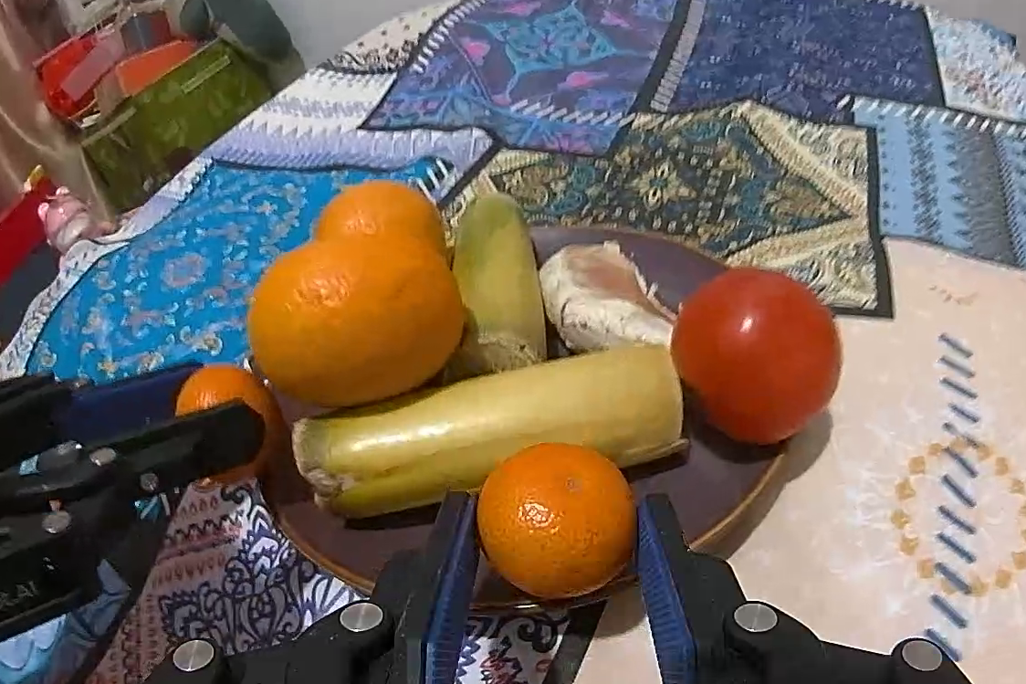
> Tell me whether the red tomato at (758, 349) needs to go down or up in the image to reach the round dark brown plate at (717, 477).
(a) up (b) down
b
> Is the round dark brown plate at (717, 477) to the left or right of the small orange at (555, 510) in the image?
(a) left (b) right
b
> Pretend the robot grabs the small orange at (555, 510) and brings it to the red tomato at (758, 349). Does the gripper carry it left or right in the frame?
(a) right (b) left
a
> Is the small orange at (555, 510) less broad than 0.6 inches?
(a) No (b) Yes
a
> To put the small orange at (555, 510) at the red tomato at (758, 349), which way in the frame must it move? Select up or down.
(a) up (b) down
a
